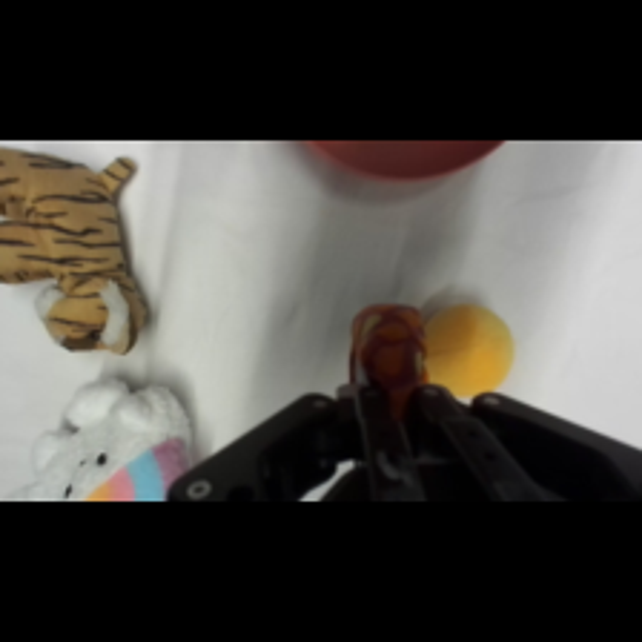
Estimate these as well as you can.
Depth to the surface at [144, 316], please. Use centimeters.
about 26.7 cm
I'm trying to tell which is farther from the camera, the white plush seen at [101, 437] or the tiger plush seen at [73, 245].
the white plush
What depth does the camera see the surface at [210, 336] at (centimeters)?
about 28.4 cm
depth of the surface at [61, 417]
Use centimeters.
about 29.5 cm
